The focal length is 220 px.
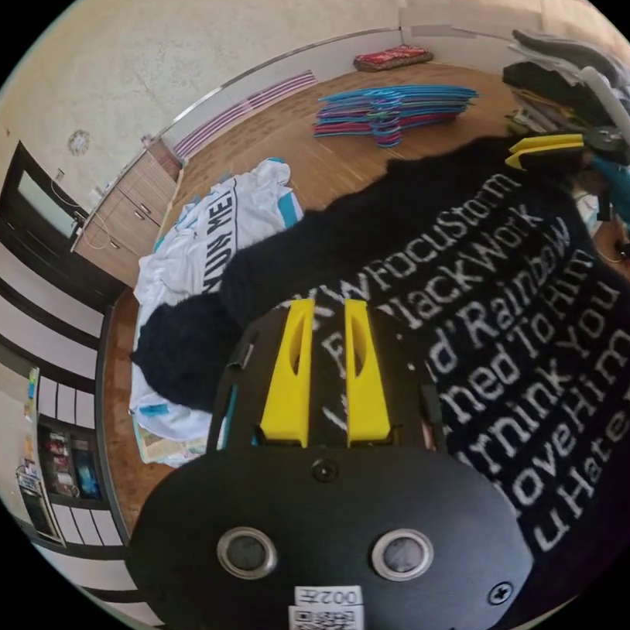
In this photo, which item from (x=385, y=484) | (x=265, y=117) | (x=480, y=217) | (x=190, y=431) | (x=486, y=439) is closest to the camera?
(x=385, y=484)

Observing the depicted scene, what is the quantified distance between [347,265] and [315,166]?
1.348 ft

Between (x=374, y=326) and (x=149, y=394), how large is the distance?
21.36 inches

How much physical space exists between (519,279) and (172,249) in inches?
33.73

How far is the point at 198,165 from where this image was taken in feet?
3.742

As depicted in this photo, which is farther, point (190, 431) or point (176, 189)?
point (176, 189)

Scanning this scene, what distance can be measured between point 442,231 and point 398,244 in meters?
0.069

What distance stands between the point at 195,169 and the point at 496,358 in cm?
168.0

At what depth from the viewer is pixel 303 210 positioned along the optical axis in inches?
17.17

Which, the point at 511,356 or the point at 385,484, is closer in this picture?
the point at 385,484

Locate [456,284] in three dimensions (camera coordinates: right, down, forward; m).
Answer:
(0.168, -0.035, 0.224)

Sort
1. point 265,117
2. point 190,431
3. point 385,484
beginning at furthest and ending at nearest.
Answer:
point 265,117 → point 190,431 → point 385,484

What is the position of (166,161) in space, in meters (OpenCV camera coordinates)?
(-1.193, -1.153, 1.214)

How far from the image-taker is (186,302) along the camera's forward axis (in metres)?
0.399

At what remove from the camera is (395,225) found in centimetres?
29.5

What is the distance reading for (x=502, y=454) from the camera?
0.435ft

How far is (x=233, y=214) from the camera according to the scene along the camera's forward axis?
1.819 feet

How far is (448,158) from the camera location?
0.941ft

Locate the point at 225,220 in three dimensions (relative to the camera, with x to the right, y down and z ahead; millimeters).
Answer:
(-259, -264, 559)

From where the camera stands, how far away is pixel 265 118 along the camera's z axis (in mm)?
1075

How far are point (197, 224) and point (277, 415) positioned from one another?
2.391 ft

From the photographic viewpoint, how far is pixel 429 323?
8.79 inches
